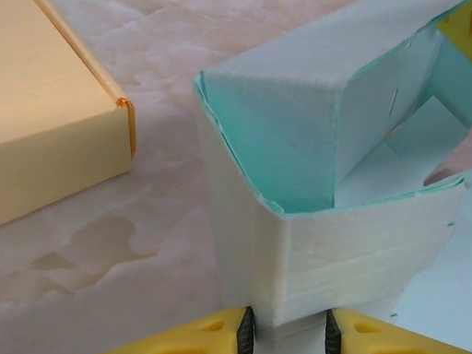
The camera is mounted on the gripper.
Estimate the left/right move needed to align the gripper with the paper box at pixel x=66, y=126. 0.083 metres left
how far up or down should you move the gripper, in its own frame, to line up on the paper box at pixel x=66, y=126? 0.036 metres up
